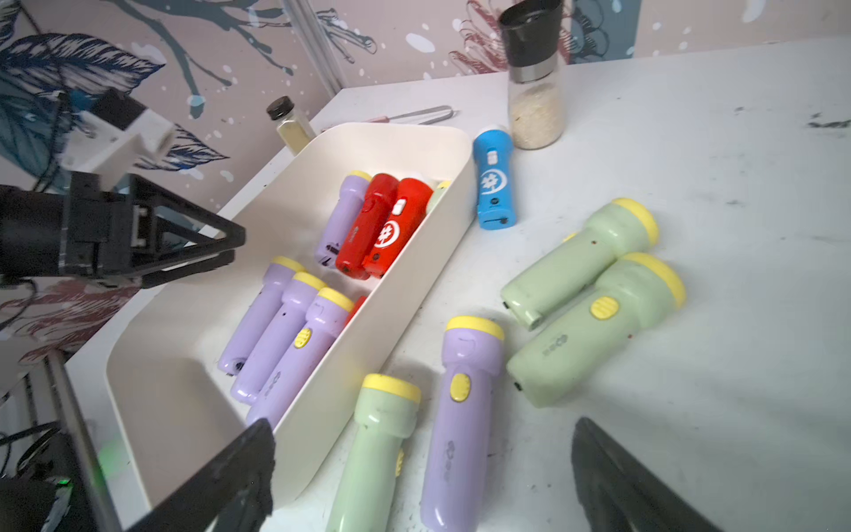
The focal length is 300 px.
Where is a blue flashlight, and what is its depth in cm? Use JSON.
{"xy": [492, 145], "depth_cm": 33.5}
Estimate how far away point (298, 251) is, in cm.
40.6
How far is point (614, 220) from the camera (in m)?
0.227
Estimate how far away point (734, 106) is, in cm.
30.4
